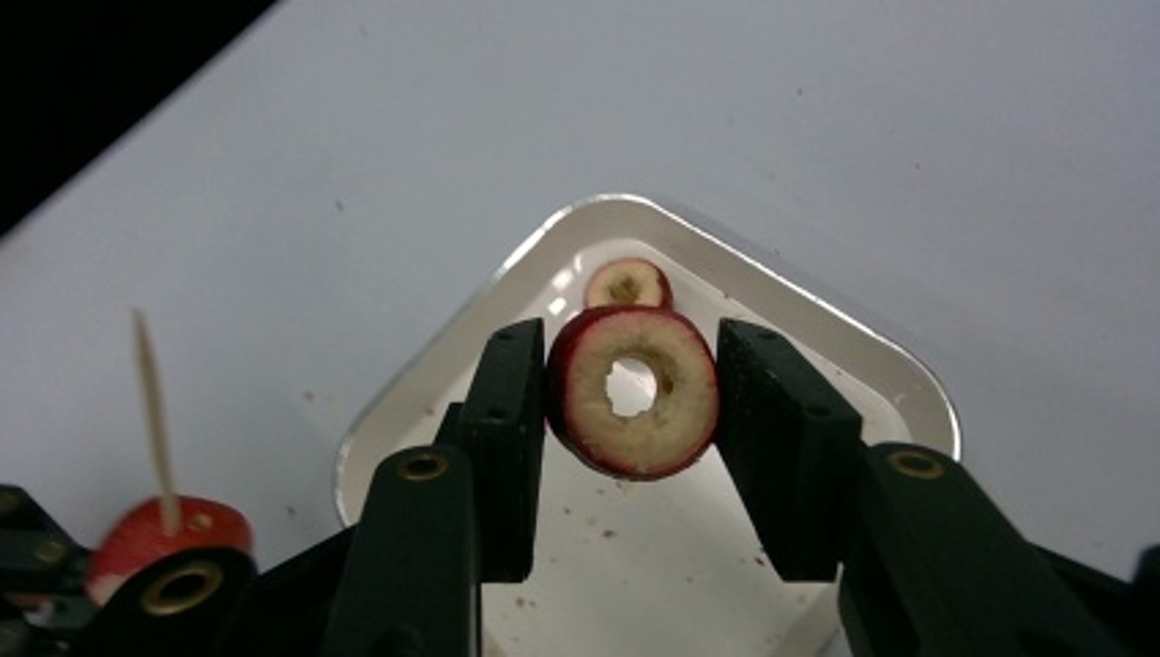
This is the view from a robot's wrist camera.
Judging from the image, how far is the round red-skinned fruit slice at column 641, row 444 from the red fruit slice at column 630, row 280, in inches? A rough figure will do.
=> 5in
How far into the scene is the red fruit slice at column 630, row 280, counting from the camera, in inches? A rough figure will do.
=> 8in or so.
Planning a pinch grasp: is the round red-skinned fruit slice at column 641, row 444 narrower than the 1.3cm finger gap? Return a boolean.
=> False
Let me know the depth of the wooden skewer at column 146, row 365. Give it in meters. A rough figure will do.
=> 0.28m.
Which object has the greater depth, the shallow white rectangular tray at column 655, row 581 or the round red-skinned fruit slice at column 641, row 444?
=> The shallow white rectangular tray is more distant.
